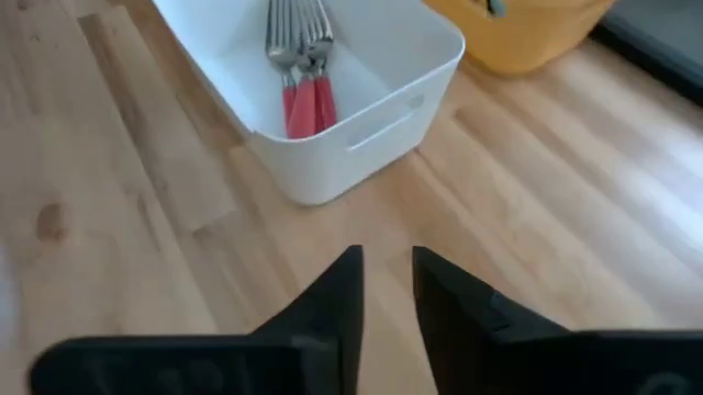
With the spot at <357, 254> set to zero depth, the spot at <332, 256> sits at 5.2 inches.
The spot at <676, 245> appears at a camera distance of 9.4 inches.
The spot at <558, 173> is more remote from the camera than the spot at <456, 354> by 7.7 inches.
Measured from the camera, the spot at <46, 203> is 9.5 inches away.
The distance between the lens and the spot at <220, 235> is 9.2 inches.
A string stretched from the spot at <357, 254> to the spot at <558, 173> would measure 9.0 inches.
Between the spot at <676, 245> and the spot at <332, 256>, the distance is 9.1 inches.
